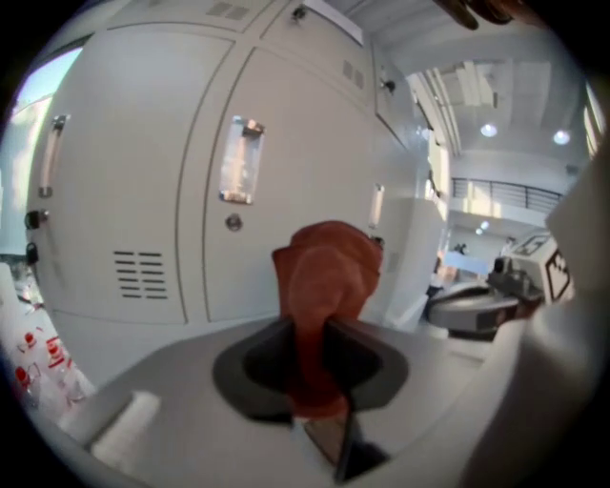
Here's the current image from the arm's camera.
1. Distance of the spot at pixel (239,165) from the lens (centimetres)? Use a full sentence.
The camera depth at the spot at pixel (239,165) is 14.9 cm.
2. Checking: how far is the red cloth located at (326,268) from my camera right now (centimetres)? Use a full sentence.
In this image, the depth of the red cloth located at (326,268) is roughly 10.2 cm.
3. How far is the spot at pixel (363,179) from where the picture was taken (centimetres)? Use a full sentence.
From the lens, the spot at pixel (363,179) is about 27.1 cm away.
